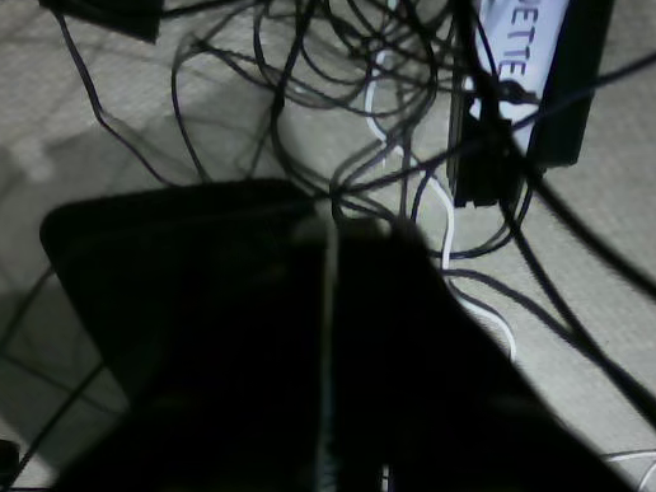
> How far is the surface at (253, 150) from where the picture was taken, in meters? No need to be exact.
I'd say 0.68 m.
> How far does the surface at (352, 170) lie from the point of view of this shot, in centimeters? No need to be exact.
I'd say 70 cm.
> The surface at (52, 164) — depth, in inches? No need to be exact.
27 in or so.
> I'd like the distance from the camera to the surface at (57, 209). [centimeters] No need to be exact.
About 71 cm from the camera.
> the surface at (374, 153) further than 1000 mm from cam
no
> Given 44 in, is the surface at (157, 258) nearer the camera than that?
yes
